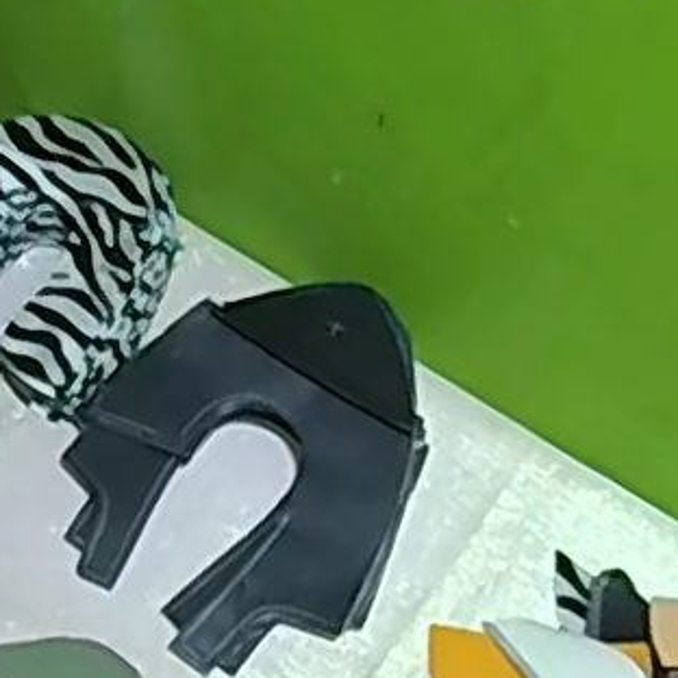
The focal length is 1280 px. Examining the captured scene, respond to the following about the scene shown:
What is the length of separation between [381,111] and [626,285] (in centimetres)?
15.7

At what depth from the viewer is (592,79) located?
0.60 m

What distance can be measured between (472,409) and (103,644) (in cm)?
26.8

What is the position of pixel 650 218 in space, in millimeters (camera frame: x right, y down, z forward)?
(148, -58, 639)

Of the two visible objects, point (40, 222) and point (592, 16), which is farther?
point (40, 222)

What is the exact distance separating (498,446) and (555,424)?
0.118 ft

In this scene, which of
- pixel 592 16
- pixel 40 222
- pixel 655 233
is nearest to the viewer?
pixel 592 16

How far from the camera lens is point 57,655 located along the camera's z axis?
2.204 feet

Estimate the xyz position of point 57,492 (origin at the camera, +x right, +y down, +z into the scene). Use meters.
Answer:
(-0.166, 0.091, 0.739)

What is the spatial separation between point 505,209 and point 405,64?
9.4 cm

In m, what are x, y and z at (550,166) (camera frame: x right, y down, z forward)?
(0.103, -0.085, 0.652)

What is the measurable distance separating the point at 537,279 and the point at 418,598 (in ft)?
0.62

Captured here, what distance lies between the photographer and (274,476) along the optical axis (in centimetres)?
75.6

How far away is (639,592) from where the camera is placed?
2.444 ft

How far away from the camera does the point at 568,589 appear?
0.74 m

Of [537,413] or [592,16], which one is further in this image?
[537,413]

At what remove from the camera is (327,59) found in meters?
0.69

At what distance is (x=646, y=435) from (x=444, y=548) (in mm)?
130

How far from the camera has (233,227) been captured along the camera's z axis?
0.86 metres

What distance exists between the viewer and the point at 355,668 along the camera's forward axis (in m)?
0.70

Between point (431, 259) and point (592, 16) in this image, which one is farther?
point (431, 259)

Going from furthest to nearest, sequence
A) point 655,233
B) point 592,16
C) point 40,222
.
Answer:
point 40,222 → point 655,233 → point 592,16

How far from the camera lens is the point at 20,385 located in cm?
77.4
